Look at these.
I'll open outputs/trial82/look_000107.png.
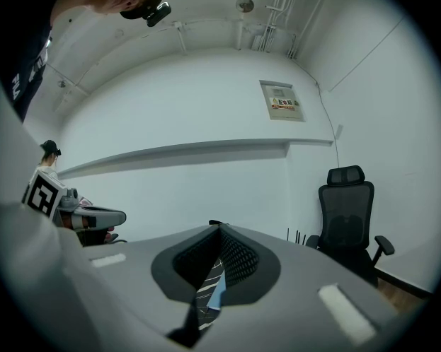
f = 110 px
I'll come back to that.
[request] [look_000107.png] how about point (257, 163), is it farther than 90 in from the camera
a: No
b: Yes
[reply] a
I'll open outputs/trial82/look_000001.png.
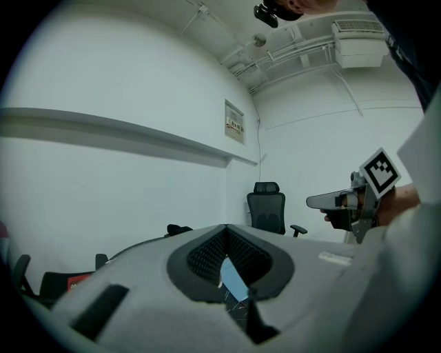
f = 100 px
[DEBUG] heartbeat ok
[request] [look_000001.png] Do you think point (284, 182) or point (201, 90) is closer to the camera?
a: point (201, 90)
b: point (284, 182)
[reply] a
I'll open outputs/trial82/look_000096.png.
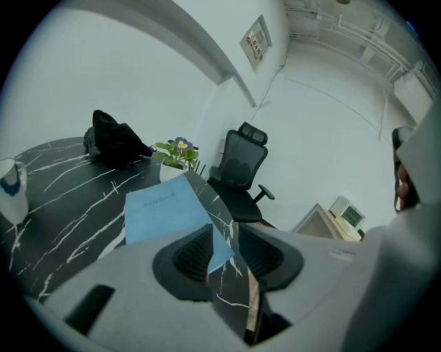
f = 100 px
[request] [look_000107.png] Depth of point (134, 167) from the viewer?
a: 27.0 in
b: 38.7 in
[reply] b
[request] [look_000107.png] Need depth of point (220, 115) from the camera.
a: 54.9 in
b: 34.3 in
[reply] b
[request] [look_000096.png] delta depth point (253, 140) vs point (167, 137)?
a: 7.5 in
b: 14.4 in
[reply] b
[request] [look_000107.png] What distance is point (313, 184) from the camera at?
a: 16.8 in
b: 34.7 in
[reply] b
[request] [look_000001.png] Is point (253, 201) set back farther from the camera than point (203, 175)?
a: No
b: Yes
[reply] b
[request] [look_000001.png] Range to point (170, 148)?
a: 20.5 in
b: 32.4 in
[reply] b
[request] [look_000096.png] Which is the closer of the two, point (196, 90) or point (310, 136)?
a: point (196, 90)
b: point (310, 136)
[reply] a
